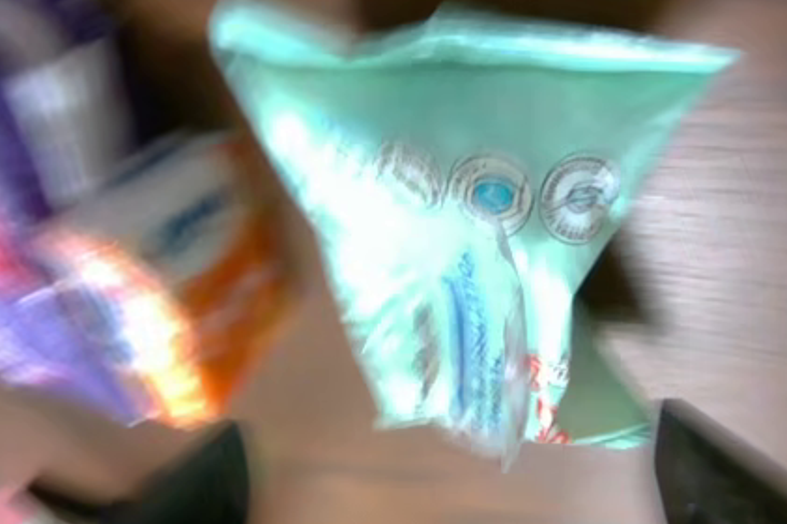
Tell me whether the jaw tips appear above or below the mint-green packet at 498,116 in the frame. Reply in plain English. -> In the frame, the jaw tips are below the mint-green packet at 498,116.
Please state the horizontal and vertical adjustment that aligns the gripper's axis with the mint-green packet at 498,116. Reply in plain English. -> The alignment correction needed for the mint-green packet at 498,116 in the gripper frame is 0.010 m right and 0.049 m up.
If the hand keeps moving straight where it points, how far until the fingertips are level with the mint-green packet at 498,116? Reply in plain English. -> The forward offset of the mint-green packet at 498,116 from the gripper's fingertips along the gripper's pointing direction is 0.024 m.
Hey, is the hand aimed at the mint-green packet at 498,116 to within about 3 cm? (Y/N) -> N
